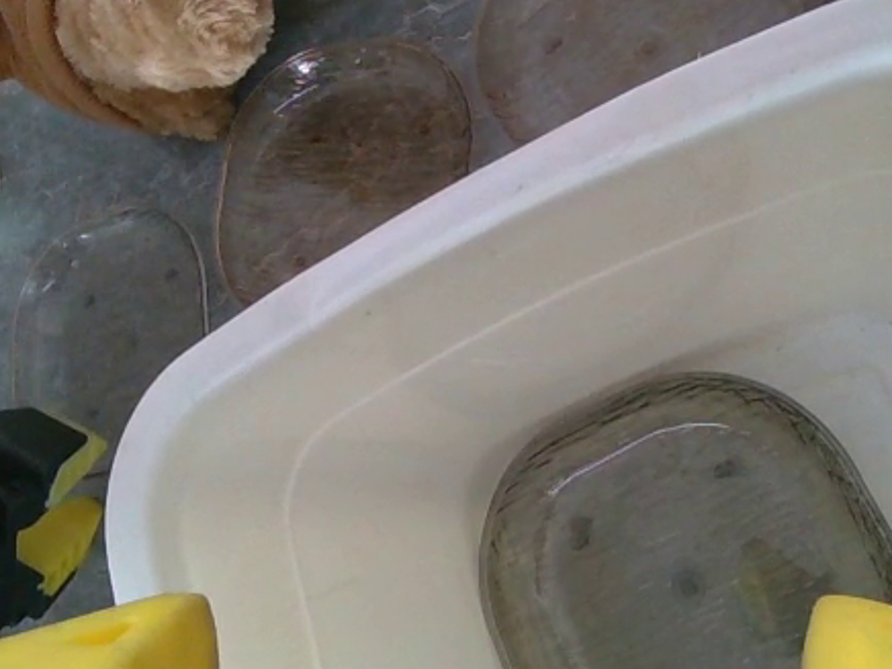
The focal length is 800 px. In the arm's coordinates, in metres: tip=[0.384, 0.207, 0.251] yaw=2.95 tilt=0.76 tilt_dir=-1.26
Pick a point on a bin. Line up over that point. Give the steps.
Bin: pixel (399, 381)
Where the gripper would land: (762, 535)
Error right in the image ≈ -0.078 m
Error up in the image ≈ 0.046 m
Image right, in the arm's axes = (cos(yaw), sin(yaw)) = (cos(2.95), sin(2.95)) = (-0.982, 0.190)
Image up, in the arm's axes = (-sin(yaw), cos(yaw)) = (-0.190, -0.982)
Move = error right × image right + error up × image up = -0.078 × (-0.982, 0.190) + 0.046 × (-0.190, -0.982) = (0.068, -0.060) m
Goal = tip + move = (0.384, 0.207) + (0.068, -0.060) = (0.452, 0.147) m
Distance to move = √(0.068² + (-0.060)²) = 0.091 m
Already lined up (within 0.02 m)? 0.091 ≥ 0.02, so no
